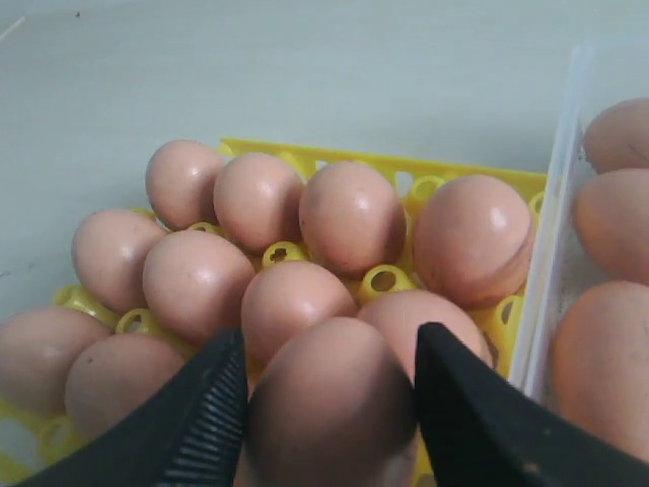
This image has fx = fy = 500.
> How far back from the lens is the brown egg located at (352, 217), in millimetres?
about 185 millimetres
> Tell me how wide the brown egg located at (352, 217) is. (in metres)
about 0.04 metres
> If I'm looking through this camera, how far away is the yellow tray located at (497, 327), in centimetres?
about 16 centimetres
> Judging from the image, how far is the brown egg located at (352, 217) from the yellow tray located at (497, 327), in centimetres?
about 6 centimetres
